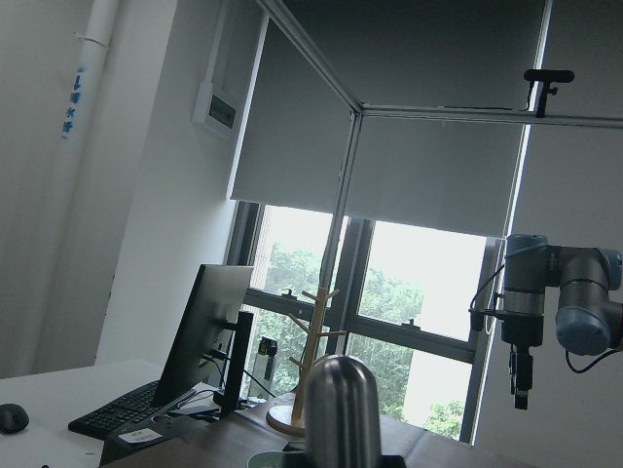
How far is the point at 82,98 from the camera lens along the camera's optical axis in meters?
2.338

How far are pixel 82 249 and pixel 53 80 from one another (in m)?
0.934

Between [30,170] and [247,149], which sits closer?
[30,170]

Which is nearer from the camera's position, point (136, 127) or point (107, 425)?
point (107, 425)

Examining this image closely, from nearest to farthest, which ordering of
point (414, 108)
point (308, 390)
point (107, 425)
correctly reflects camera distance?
point (308, 390) → point (107, 425) → point (414, 108)

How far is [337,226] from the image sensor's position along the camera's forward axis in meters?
1.488

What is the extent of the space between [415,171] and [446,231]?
1.282 feet

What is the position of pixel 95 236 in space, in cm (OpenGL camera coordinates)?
(-111.5, 0.1, -233.5)

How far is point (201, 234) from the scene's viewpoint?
2.855 m

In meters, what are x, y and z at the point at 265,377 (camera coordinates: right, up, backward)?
(-0.149, -0.449, -1.441)

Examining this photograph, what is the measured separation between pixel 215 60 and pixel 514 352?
237.1 centimetres

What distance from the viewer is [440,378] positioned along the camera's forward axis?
2733mm

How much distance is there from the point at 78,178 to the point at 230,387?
173.8 cm

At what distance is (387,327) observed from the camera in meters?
2.863

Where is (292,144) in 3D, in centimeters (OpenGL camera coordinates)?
(-12.6, 59.2, -292.0)

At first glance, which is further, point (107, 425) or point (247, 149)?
point (247, 149)

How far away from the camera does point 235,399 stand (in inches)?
47.49

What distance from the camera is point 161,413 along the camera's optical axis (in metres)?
1.226

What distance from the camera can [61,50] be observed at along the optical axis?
2.448 m

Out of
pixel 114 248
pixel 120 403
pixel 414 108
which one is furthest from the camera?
pixel 114 248

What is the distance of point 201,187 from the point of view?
109.69 inches

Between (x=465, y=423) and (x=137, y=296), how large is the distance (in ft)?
6.376

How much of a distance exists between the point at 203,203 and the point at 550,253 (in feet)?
7.492
